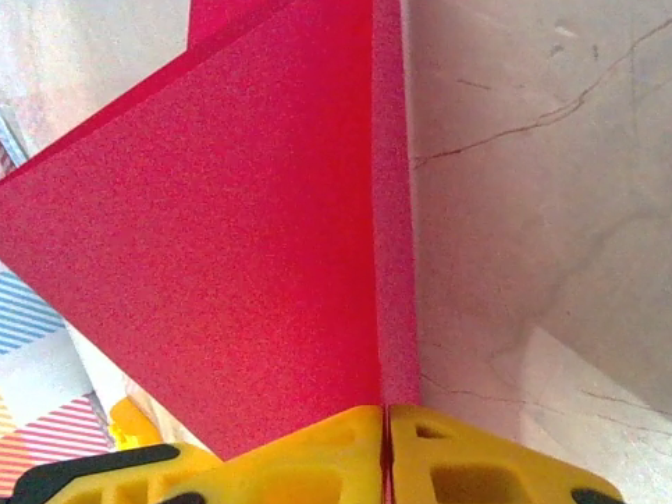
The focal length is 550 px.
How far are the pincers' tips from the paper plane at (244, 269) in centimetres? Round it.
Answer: 5 centimeters in a straight line.
